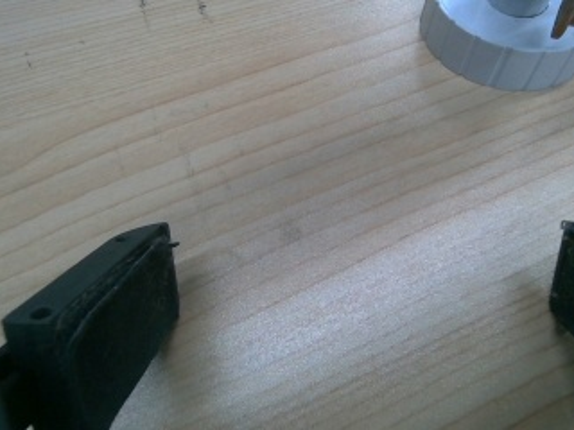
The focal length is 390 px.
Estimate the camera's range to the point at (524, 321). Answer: about 9.0 centimetres
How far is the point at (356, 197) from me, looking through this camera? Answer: about 11.0 centimetres
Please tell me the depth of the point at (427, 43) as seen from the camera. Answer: about 13.3 centimetres
